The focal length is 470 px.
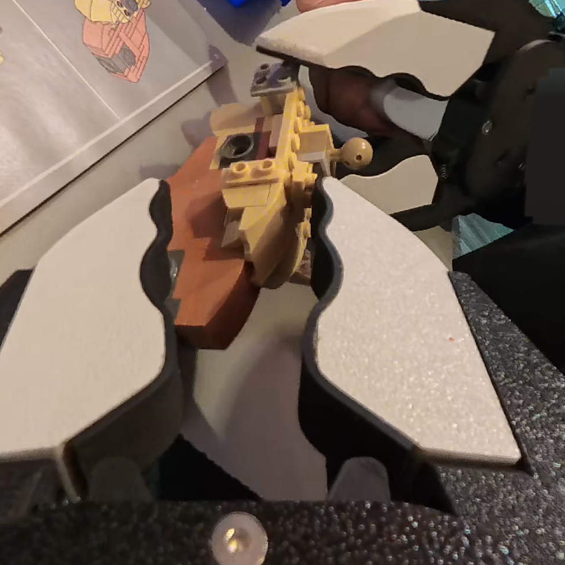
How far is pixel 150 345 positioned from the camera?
0.08 metres

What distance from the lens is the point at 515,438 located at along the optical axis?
6.9cm

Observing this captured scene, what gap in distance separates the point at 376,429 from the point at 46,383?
0.157 feet

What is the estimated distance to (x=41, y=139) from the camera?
14.7 centimetres

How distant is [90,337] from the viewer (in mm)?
77

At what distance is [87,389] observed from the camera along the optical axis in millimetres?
69

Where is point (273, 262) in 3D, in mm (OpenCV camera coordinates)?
(-4, -7, 136)

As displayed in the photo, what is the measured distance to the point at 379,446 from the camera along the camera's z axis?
0.07 metres

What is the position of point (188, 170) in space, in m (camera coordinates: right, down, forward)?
(-0.035, -0.042, 0.163)

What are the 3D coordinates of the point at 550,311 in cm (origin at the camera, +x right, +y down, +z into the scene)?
(16.1, 1.4, 30.7)

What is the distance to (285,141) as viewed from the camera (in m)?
0.14

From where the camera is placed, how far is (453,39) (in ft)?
0.54

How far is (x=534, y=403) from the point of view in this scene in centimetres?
7.4
